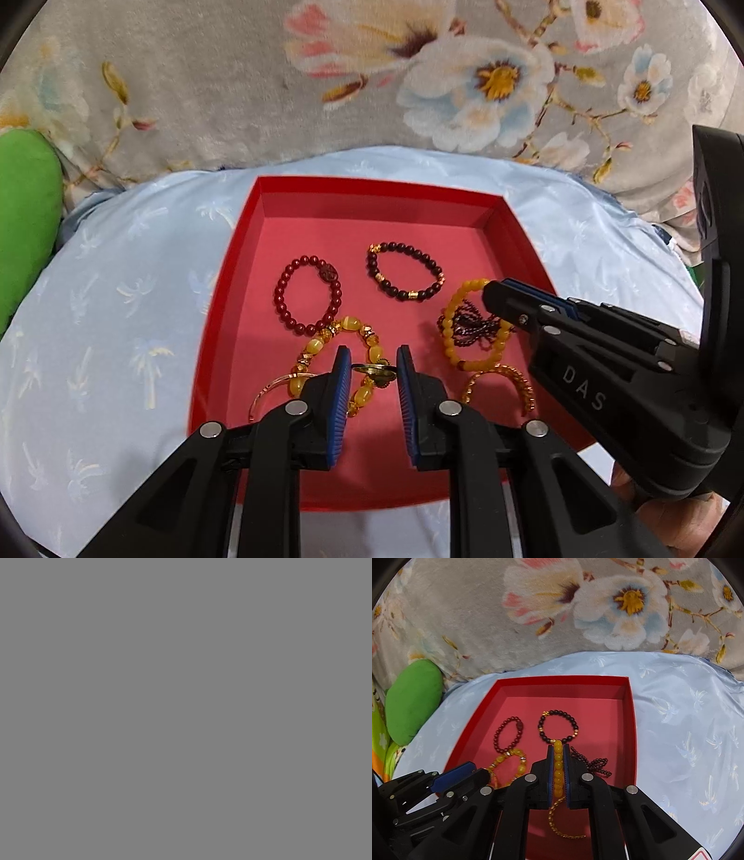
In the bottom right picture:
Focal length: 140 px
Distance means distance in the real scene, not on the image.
- How far do you reckon the spot at pixel column 672, row 765 is from the spot at pixel column 488, row 733? Use a full sentence.
- The distance of the spot at pixel column 672, row 765 from the spot at pixel column 488, row 733 is about 304 mm.
- Measure how far the spot at pixel column 665, row 800 and the spot at pixel column 551, row 668 are from each other. Use a full sentence.
- Taking depth into account, the spot at pixel column 665, row 800 and the spot at pixel column 551, row 668 are 316 mm apart.
- Find which of the spot at pixel column 665, row 800 and the spot at pixel column 483, row 659 lies farther from the camera. Use a full sentence.
- Between the spot at pixel column 665, row 800 and the spot at pixel column 483, row 659, the object deeper in the scene is the spot at pixel column 483, row 659.
- the depth at the spot at pixel column 551, row 668? Use a full sentence.
- The camera sees the spot at pixel column 551, row 668 at a depth of 305 mm.
- What's the depth to the spot at pixel column 672, row 765? Use a full sentence.
- The depth of the spot at pixel column 672, row 765 is 138 mm.
- Of the spot at pixel column 538, row 827 and the spot at pixel column 488, row 733, which sits deeper in the scene? Use a full sentence.
- Between the spot at pixel column 538, row 827 and the spot at pixel column 488, row 733, the one lying at greater depth is the spot at pixel column 488, row 733.
